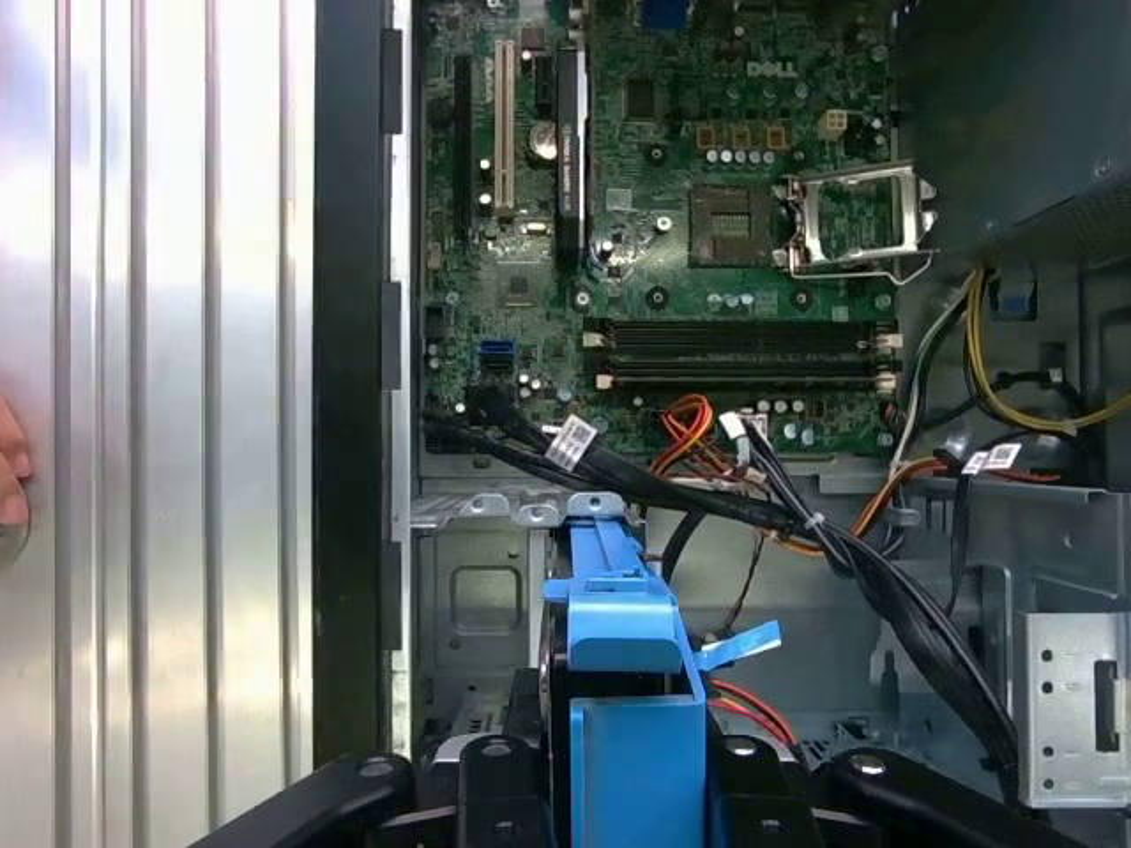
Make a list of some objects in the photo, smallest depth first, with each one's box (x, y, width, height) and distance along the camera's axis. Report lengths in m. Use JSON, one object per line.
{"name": "black cable bundle", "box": [426, 392, 592, 410], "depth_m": 0.263}
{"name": "black RAM module", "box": [555, 46, 33, 223], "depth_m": 0.293}
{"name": "orange wire", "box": [652, 394, 62, 79], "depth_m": 0.293}
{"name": "red wire", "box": [663, 394, 49, 46], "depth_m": 0.310}
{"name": "yellow wire", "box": [967, 269, 164, 166], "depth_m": 0.344}
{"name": "orange wire", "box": [779, 458, 166, 98], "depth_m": 0.346}
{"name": "metal CPU socket bracket", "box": [774, 161, 164, 123], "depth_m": 0.359}
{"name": "green motherboard", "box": [422, 0, 474, 458], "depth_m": 0.362}

